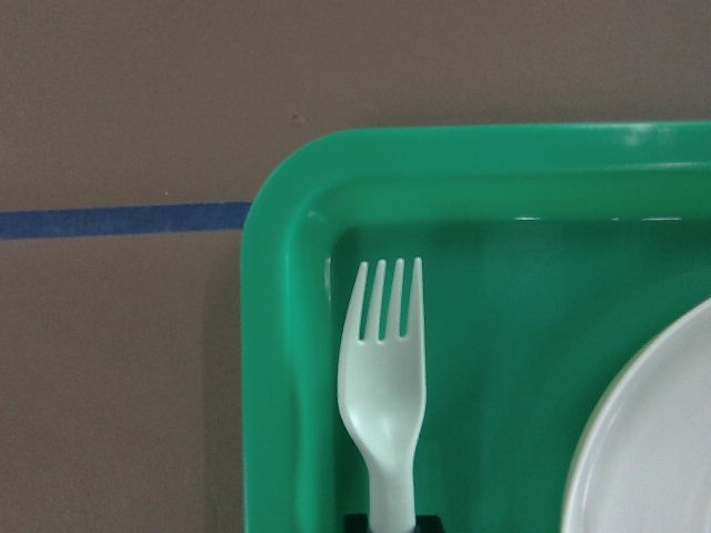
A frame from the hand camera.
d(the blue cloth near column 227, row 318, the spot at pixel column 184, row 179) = No blue cloth visible
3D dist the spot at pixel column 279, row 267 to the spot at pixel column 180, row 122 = 7 cm
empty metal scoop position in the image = Can't see any empty metal scoop
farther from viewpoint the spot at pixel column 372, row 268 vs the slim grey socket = Not visible
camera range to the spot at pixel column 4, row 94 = 18 cm
